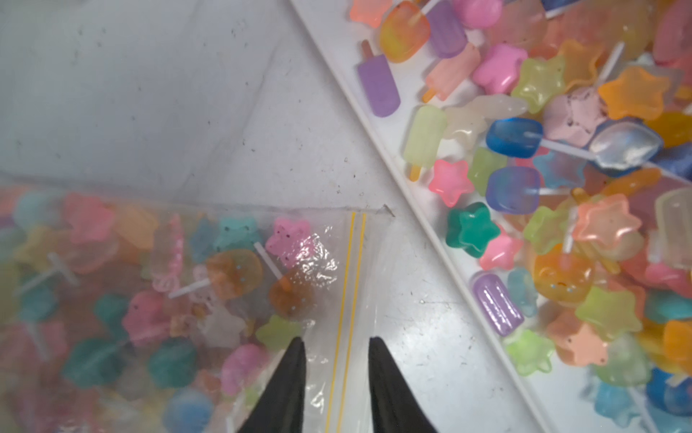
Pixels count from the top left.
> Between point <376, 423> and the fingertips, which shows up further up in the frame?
The fingertips are further up in the frame.
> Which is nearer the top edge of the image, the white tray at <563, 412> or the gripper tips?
The gripper tips are closer to the top edge than the white tray at <563, 412>.
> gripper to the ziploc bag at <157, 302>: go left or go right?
From what I can see, left.
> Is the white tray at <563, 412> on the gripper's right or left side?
Confirmed: right.
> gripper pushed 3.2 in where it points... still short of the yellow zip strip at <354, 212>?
No
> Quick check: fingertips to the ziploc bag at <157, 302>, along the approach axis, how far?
Looks like 2.2 cm.
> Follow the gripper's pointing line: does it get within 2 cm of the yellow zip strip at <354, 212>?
No
